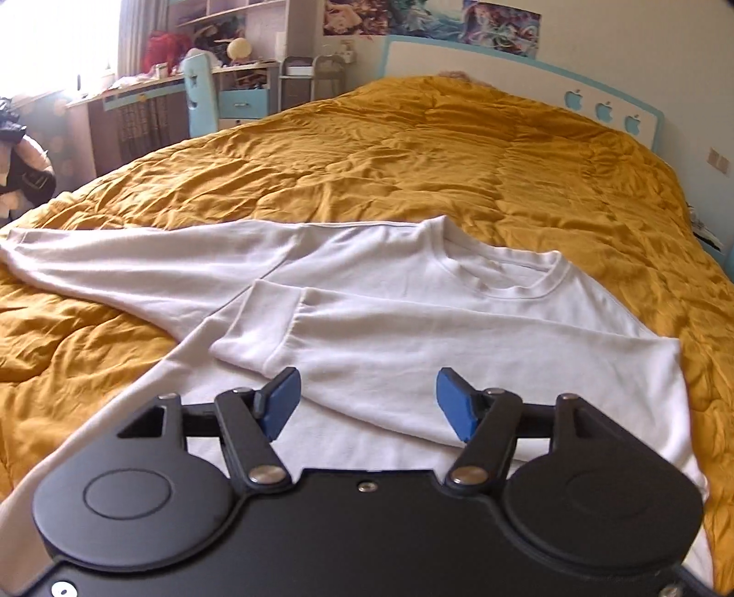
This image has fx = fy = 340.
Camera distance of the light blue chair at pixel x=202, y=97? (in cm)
99.8 centimetres.
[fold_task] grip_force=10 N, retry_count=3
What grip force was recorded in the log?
The log recorded a grip force of 10 N.
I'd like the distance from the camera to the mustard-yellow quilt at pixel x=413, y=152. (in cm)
87.2 centimetres.
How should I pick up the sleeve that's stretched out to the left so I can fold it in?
Pinch it gently near the cuff and lay it across the body, smoothing the fabric as you go.
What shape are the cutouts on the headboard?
Apple shapes
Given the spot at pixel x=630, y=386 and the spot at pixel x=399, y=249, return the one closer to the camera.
The spot at pixel x=630, y=386.
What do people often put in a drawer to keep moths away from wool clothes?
Cedar or lavender
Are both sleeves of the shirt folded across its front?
No, only one is.
